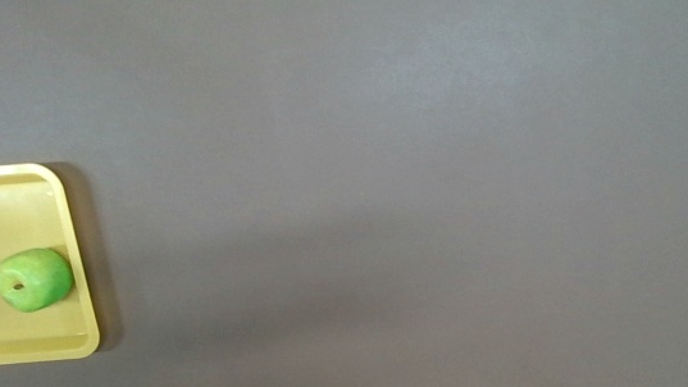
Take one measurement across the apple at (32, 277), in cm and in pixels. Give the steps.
Physical size ≈ 7.2 cm
Edge pixels: (20, 253), (46, 305)
Size in pixels = √((46 − 20)² + (305 − 253)²) = 58 px
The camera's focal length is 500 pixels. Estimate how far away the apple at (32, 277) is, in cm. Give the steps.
Depth = focal length × physical size ÷ size in pixels = 500 × 7.2 ÷ 58 = 62.1 cm
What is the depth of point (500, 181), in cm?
63.8
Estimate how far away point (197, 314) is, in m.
0.689
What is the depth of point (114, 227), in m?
0.657
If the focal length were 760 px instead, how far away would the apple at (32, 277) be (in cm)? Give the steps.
Depth = focal length × physical size ÷ size in pixels = 760 × 7.2 ÷ 58 = 94.3 cm
